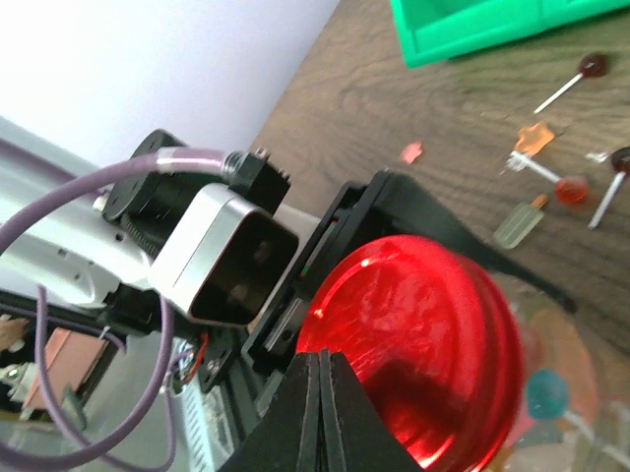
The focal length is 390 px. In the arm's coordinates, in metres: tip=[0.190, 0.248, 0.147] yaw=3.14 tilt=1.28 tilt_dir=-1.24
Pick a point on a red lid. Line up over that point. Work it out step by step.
Red lid: pixel (420, 322)
Spot straight below the gripper: (551, 454)
Offset right in the image ≈ 0.026 m (measured in the arm's xy plane; from this camera angle, the point appears left of the landing spot)
Offset up in the image ≈ 0.007 m
Image right, in the arm's axes = (cos(yaw), sin(yaw)) = (cos(3.14), sin(3.14)) = (-1.000, 0.002)
Image up, in the arm's axes = (-sin(yaw), cos(yaw)) = (-0.002, -1.000)
Move = offset right × image right + offset up × image up = 0.026 × (-1.000, 0.002) + 0.007 × (-0.002, -1.000) = (-0.026, -0.007) m
Target = tip + move = (0.190, 0.248) + (-0.026, -0.007) = (0.164, 0.241) m
Distance to move = √((-0.026)² + (-0.007)²) = 0.027 m
Lined up before moving (within 0.02 m)? 0.027 ≥ 0.02, so no
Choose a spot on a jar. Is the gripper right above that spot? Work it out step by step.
Jar: pixel (479, 376)
Spot straight below the gripper: (551, 454)
Offset right in the image ≈ 0.036 m (measured in the arm's xy plane; from this camera angle, the point appears left of the landing spot)
Offset up in the image ≈ -0.008 m (measured in the arm's xy plane; from this camera angle, the point appears above the landing spot)
Image right, in the arm's axes = (cos(yaw), sin(yaw)) = (cos(3.14), sin(3.14)) = (-1.000, 0.002)
Image up, in the arm's axes = (-sin(yaw), cos(yaw)) = (-0.002, -1.000)
Move = offset right × image right + offset up × image up = 0.036 × (-1.000, 0.002) + (-0.008) × (-0.002, -1.000) = (-0.036, 0.008) m
Target = tip + move = (0.190, 0.248) + (-0.036, 0.008) = (0.154, 0.256) m
Distance to move = √((-0.036)² + 0.008²) = 0.037 m
Lined up (within 0.02 m)? 0.037 ≥ 0.02, so no
